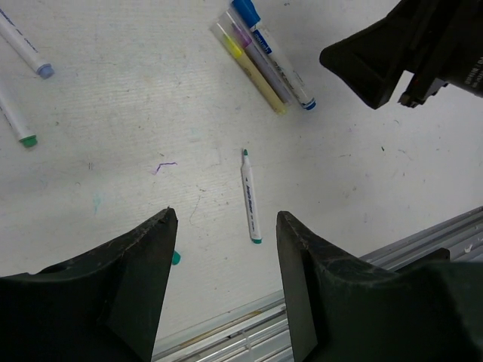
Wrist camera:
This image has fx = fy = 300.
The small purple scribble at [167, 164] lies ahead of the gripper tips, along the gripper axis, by 12 cm.
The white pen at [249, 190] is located 19 cm from the end effector's fingertips.
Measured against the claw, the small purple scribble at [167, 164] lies left.
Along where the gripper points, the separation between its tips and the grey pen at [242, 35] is 23 cm.
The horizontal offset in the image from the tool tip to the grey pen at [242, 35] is 1 cm right.
